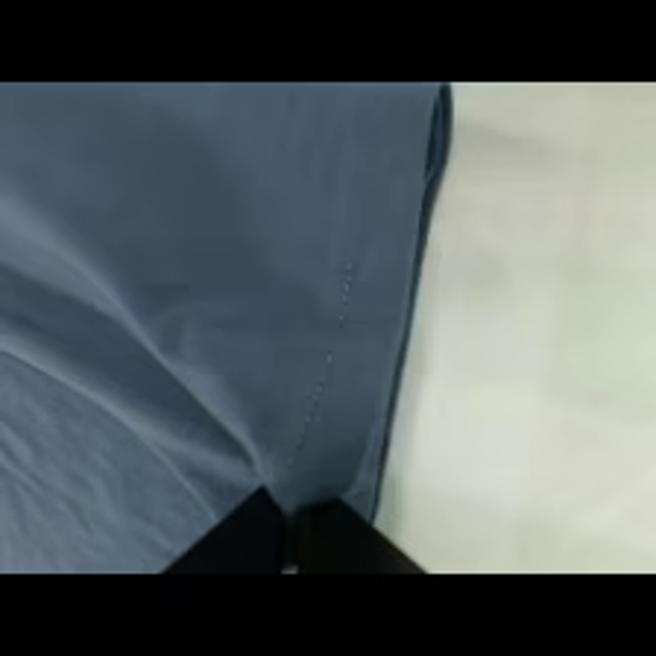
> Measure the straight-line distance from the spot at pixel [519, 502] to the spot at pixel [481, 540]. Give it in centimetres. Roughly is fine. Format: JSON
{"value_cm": 2}
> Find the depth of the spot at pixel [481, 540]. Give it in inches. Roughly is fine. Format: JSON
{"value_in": 9}
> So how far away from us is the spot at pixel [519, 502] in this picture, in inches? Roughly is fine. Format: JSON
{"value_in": 9}
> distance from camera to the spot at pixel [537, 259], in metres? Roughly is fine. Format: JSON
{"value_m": 0.19}
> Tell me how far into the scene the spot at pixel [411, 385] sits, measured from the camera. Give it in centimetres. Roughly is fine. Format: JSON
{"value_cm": 22}
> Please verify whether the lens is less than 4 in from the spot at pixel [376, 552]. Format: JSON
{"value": false}
